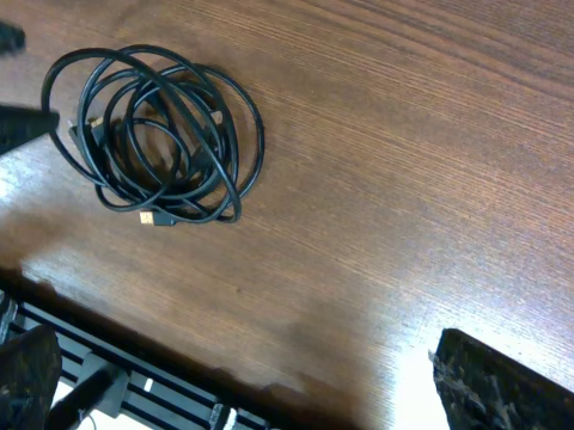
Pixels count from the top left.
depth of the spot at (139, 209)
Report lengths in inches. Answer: 13.5
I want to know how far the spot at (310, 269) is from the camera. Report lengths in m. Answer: 0.332
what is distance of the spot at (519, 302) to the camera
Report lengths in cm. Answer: 31.7
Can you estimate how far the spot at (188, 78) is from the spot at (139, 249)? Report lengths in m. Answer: 0.159
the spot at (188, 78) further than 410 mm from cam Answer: no
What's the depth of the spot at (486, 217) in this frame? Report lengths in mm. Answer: 314
